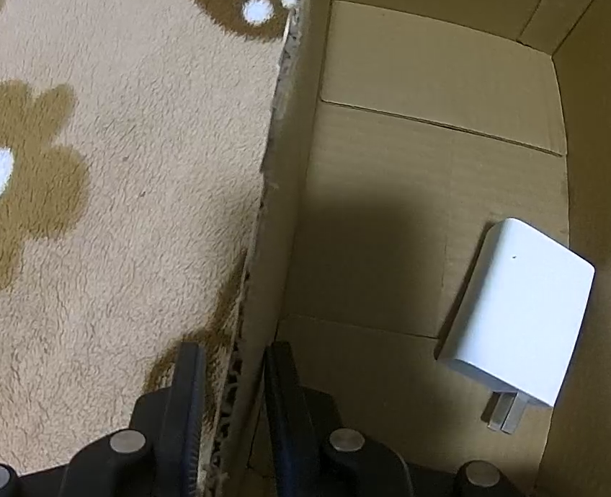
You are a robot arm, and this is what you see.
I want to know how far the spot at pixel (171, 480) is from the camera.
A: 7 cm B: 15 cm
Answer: A
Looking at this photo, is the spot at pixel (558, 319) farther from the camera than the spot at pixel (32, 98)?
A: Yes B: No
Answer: B
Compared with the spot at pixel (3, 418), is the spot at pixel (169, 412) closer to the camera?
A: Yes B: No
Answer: A
